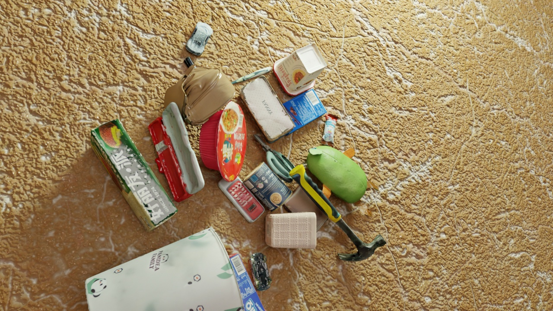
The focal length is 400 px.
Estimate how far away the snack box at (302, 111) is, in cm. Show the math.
Edge pixels: (285, 134), (326, 110)
Physical size ≈ 13.7 cm
Size in pixels = √((326 − 285)² + (134 − 110)²) = 48 px
Depth = focal length × physical size / size in pixels = 400 × 13.7 / 48 = 114.2 cm
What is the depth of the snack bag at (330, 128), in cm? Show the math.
Edge pixels: (331, 114), (327, 145)
Physical size ≈ 9.3 cm
Size in pixels = √((331 − 327)² + (145 − 114)²) = 31 px
Depth = focal length × physical size / size in pixels = 400 × 9.3 / 31 = 120.0 cm
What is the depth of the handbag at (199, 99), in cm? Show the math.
Edge pixels: (223, 73), (182, 115)
Physical size ≈ 13.9 cm
Size in pixels = √((223 − 182)² + (115 − 73)²) = 59 px
Depth = focal length × physical size / size in pixels = 400 × 13.9 / 59 = 94.2 cm
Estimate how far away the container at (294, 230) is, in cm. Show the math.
Edge pixels: (265, 230), (316, 230)
Physical size ≈ 12.9 cm
Size in pixels = 316 − 265 = 51 px
Depth = focal length × physical size / size in pixels = 400 × 12.9 / 51 = 101.2 cm
